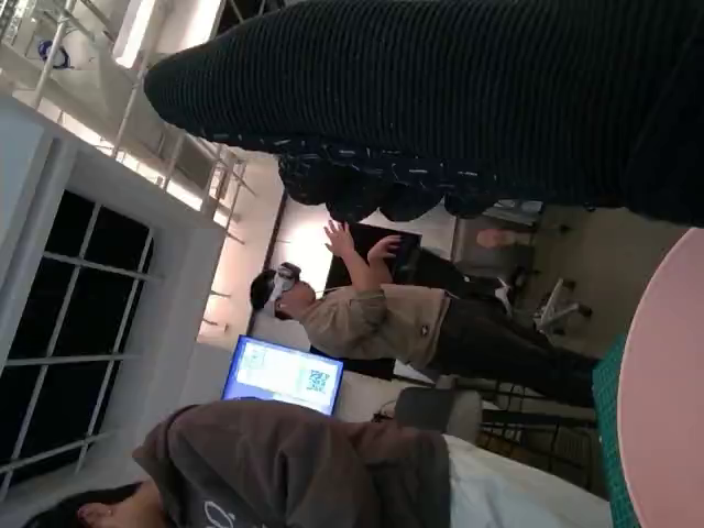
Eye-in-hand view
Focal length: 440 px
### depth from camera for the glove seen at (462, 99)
2.6 inches

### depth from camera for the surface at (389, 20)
2.8 inches

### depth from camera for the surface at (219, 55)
3.2 inches

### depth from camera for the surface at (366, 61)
2.8 inches

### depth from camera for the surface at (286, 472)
22.7 inches

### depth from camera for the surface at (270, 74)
3.1 inches

